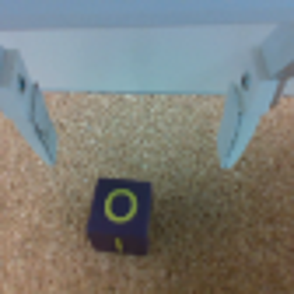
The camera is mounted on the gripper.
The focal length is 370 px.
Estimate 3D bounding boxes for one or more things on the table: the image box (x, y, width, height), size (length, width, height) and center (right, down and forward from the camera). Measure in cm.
dark purple cube: [88, 178, 62, 78]; [3.6, 3.4, 3.5]; [-1.5, 4.5, 22.8] cm

